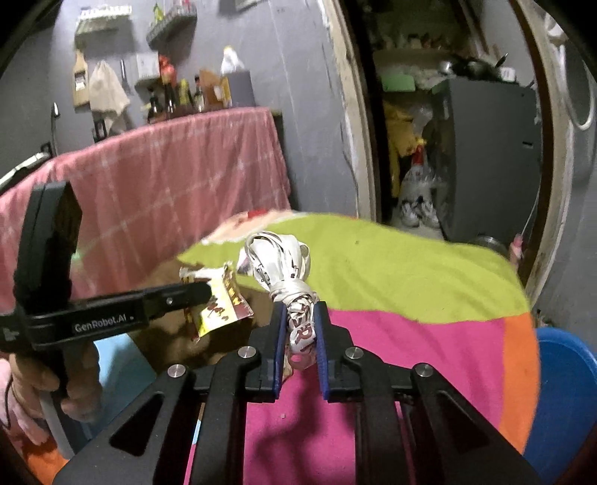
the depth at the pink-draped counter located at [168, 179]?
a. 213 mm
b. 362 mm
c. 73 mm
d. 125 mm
b
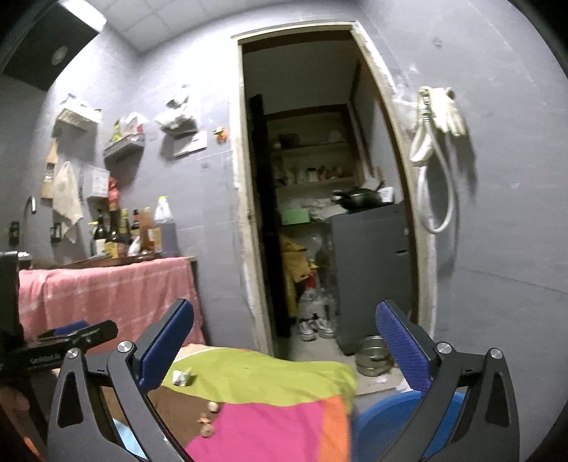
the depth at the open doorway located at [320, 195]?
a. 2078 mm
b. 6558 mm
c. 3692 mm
a
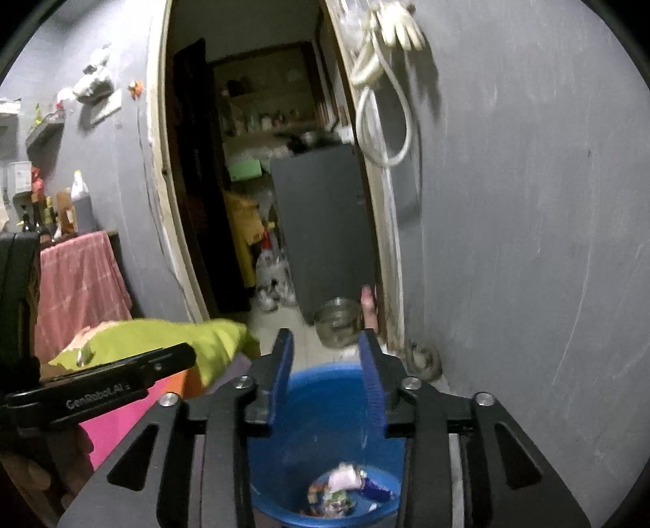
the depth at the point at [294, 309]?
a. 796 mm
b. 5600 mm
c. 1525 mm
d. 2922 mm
c
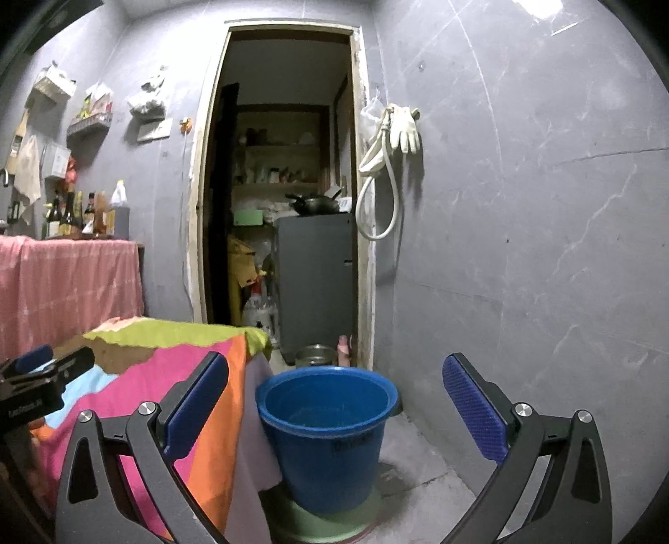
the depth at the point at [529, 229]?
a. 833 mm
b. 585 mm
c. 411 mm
c
